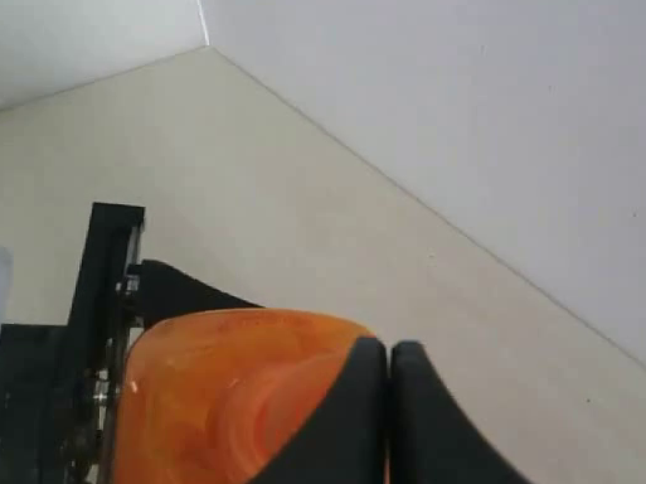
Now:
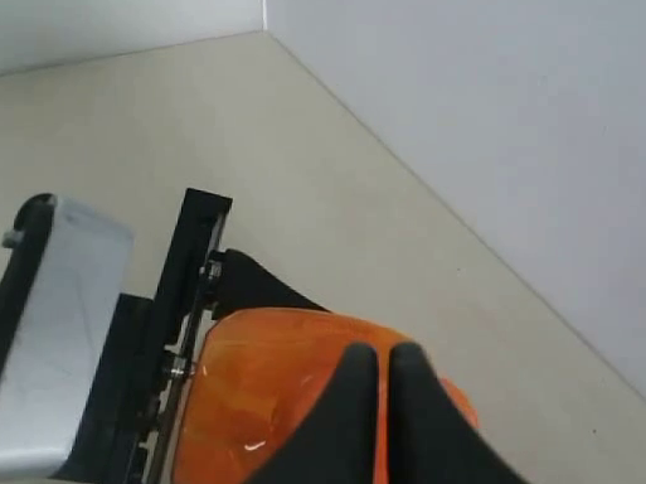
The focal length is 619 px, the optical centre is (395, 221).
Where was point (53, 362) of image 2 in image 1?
out of view
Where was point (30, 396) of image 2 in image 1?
out of view
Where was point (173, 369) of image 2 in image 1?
[95, 395]
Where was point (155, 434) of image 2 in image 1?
[95, 466]
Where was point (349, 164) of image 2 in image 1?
[306, 165]
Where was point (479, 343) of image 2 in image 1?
[454, 324]
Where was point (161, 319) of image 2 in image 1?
[78, 345]
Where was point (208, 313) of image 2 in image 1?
[136, 330]
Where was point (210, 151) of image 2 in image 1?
[162, 173]
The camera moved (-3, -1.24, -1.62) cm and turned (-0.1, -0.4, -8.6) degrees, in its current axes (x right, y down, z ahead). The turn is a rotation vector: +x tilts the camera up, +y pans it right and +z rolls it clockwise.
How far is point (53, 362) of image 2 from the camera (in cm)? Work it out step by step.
Match in image 1: out of view, so can't triangulate
Depth ≈ 19.8 cm
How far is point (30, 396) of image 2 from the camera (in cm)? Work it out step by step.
Match in image 1: out of view, so can't triangulate
Depth ≈ 19.1 cm
